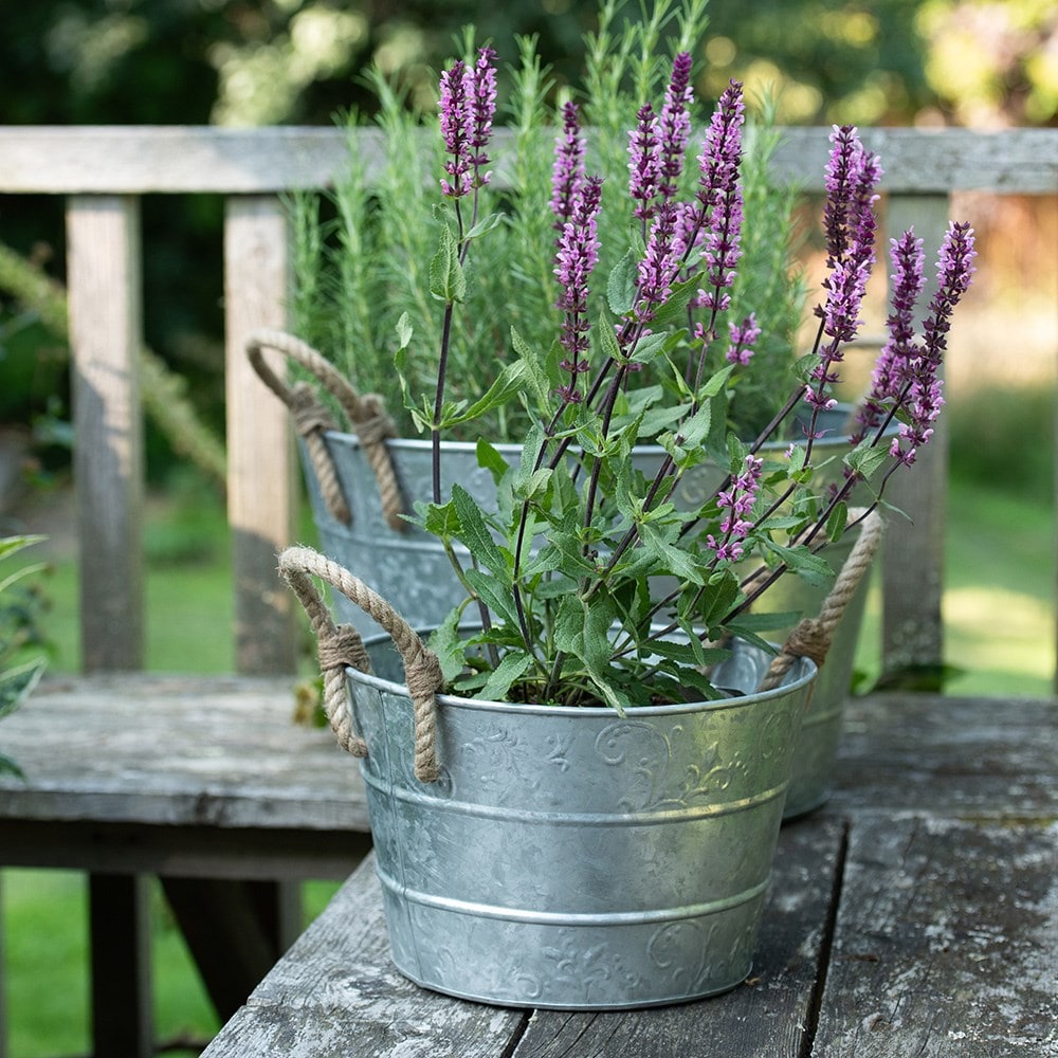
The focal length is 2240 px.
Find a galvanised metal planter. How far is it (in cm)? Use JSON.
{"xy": [427, 575], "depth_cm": 145.3}
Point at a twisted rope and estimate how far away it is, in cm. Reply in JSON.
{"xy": [356, 655], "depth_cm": 120.2}
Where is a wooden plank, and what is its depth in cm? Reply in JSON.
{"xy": [915, 497], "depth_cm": 184.5}
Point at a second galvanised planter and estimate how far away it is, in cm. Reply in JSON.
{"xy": [572, 836], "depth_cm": 115.3}
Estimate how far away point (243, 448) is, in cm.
190.1
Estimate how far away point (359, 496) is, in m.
1.480
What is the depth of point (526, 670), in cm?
117.2
